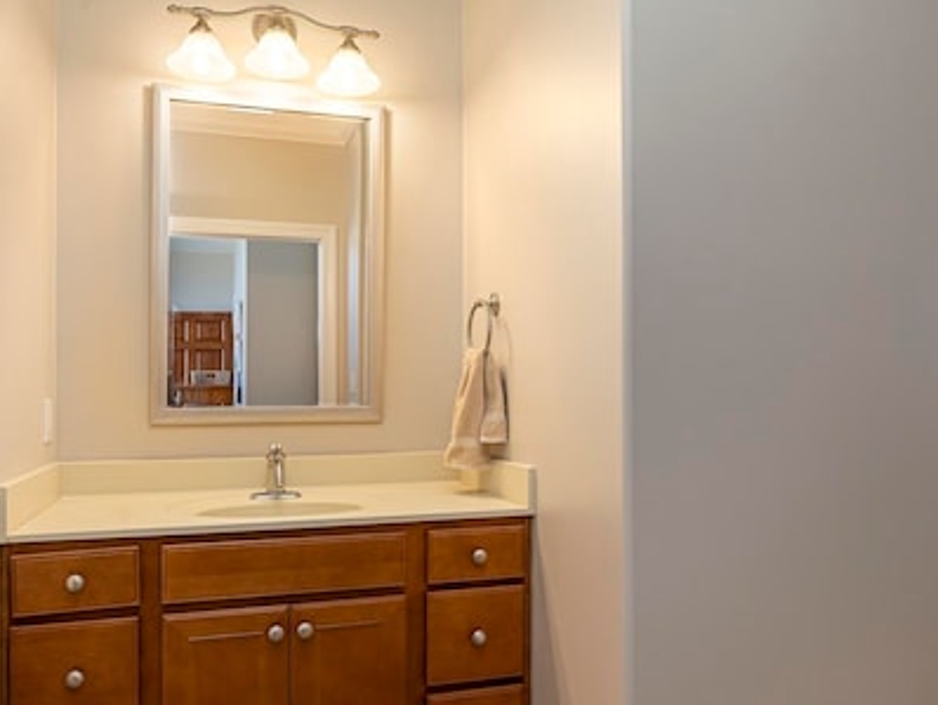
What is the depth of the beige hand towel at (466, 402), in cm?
260.4
